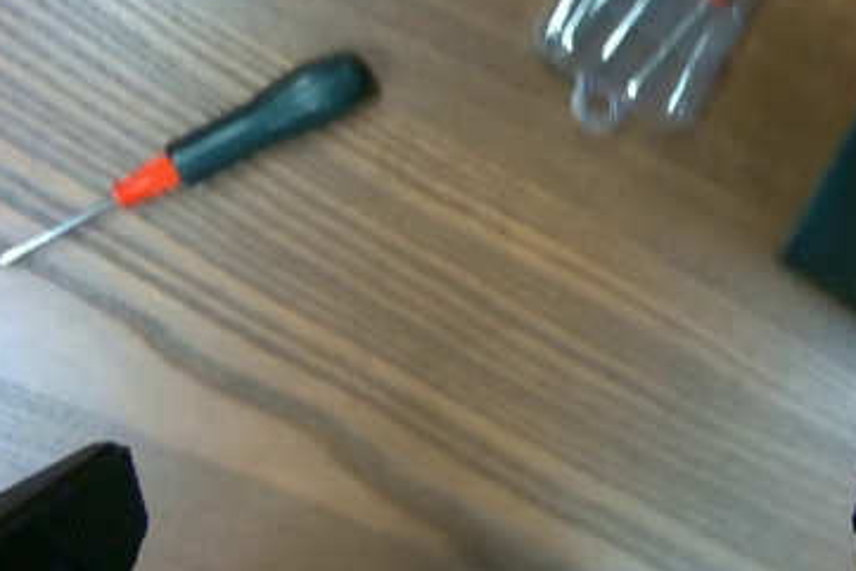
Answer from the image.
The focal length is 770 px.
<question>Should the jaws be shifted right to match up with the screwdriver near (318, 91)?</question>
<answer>no</answer>
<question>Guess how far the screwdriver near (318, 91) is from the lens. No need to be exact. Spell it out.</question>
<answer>twenty-seven centimetres</answer>
